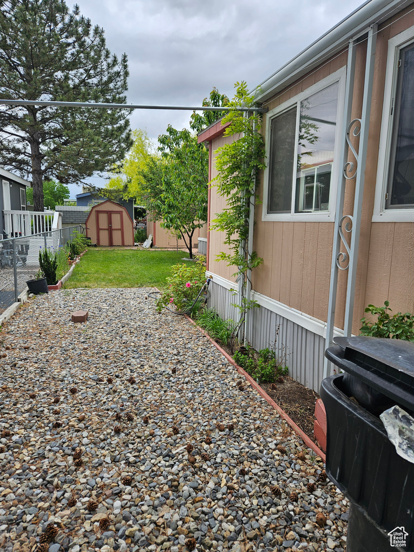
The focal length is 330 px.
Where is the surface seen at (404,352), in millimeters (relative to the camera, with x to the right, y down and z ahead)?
(707, 275, 1183)

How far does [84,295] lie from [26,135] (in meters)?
10.7

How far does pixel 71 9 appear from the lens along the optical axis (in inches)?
494

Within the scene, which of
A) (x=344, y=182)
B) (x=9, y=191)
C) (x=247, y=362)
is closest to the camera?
(x=344, y=182)

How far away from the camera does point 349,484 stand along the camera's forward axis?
1183mm

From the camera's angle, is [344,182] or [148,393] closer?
[344,182]

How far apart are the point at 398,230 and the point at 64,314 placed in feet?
16.9

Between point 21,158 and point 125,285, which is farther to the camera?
point 21,158

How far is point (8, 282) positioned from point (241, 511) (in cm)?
537

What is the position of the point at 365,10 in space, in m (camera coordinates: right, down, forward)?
(1.02, -1.72, 2.14)

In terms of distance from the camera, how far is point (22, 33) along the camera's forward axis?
1153 centimetres

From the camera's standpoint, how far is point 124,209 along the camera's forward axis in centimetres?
1811

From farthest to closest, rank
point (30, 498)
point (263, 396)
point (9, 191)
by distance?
1. point (9, 191)
2. point (263, 396)
3. point (30, 498)

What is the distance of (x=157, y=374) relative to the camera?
3559 mm

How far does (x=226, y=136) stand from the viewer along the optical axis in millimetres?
4320

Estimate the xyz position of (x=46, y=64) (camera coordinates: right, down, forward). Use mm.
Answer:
(-5926, -7841, 12219)

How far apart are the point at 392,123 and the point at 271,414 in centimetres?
236

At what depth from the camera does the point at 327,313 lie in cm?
285

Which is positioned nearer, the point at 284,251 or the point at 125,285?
the point at 284,251

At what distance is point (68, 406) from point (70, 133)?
12.6 m

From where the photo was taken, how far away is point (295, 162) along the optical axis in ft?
10.8

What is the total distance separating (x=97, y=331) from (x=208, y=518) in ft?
11.4

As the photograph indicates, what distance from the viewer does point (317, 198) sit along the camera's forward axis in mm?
3004
